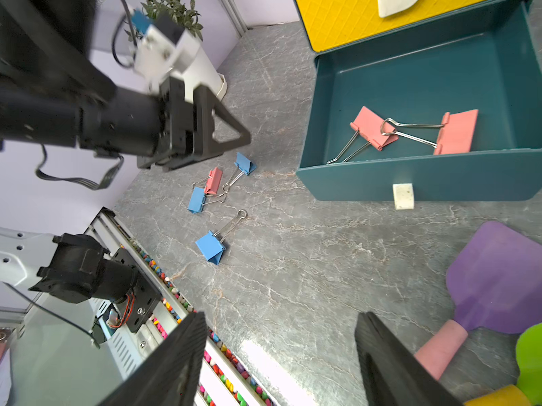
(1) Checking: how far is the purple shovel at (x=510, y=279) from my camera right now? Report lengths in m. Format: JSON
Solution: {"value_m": 0.211}
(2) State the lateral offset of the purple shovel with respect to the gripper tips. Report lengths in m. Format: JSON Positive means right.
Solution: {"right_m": 0.214}
